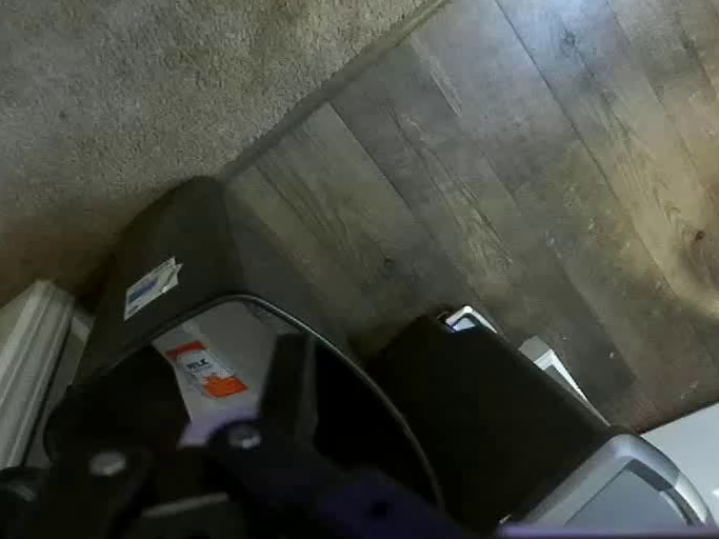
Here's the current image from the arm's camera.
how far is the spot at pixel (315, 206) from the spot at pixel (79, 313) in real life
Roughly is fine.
Approximately 0.4 meters.
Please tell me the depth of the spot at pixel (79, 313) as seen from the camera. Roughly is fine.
The camera is 1.2 meters from the spot at pixel (79, 313).
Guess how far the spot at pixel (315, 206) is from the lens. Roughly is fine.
That's 1.3 meters.
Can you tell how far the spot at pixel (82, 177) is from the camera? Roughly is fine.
It's roughly 1.2 meters from the lens.
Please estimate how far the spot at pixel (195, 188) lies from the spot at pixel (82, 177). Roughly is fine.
Around 0.2 meters, point to point.
